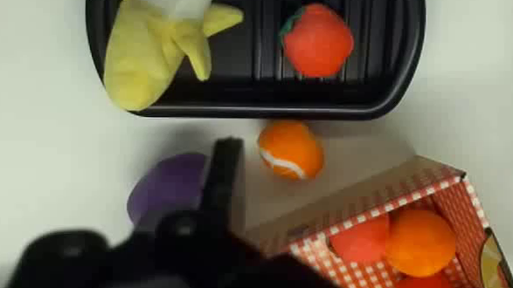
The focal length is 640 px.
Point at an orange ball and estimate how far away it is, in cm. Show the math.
Position in the image: (421, 236)
Edges: (415, 276), (428, 211)
Size in the image = sqrt((428 - 415)^2 + (276 - 211)^2) = 66 px
Real size ≈ 5.4 cm
Distance = focal length * real size / size in the image = 640 * 5.4 / 66 = 52.4 cm
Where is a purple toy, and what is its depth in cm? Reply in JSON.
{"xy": [169, 188], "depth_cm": 49.4}
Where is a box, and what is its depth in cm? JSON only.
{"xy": [421, 183], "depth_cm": 47.1}
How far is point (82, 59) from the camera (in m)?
0.524
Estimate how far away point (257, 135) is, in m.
0.546
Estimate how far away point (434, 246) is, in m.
0.518
